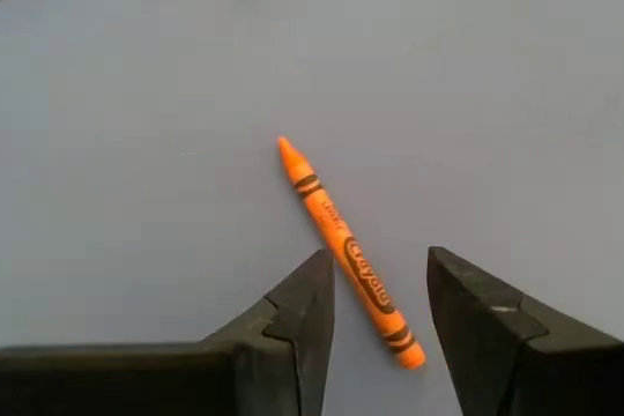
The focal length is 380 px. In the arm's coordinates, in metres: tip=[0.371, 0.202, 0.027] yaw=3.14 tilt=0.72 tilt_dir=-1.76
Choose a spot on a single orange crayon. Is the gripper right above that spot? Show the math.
Single orange crayon: at (349, 253)
Where the gripper would land: (366, 282)
Offset right in the image ≈ -0.006 m
Offset up in the image ≈ 0.010 m
Image right, in the arm's axes = (cos(yaw), sin(yaw)) = (cos(3.14), sin(3.14)) = (-1.000, 0.002)
Image up, in the arm's axes = (-sin(yaw), cos(yaw)) = (-0.002, -1.000)
Move = offset right · image right + offset up · image up = -0.006 · (-1.000, 0.002) + 0.010 · (-0.002, -1.000) = (0.006, -0.010) m
Target = tip + move = (0.371, 0.202) + (0.006, -0.010) = (0.377, 0.192) m
Distance to move = √(0.006² + (-0.010)²) = 0.012 m
Lined up (within 0.02 m)? 0.012 < 0.02, so yes
